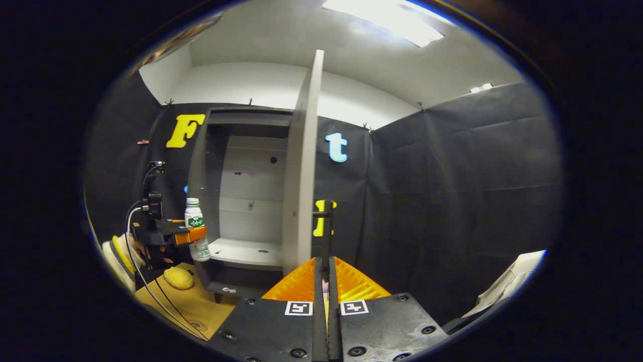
In camera coordinates, the surface at (x=214, y=227) has a depth of 58.9 centimetres.
In camera coordinates, the surface at (x=223, y=120) has a depth of 53.4 centimetres.
In camera coordinates, the surface at (x=216, y=166) has a depth of 63.7 centimetres.
In camera coordinates, the surface at (x=421, y=82) has a depth of 156.7 centimetres.
In camera coordinates, the surface at (x=377, y=263) has a depth of 97.5 centimetres.
In camera coordinates, the surface at (x=459, y=213) has a depth of 56.2 centimetres.
In camera coordinates, the surface at (x=380, y=73) has a depth of 159.3 centimetres.
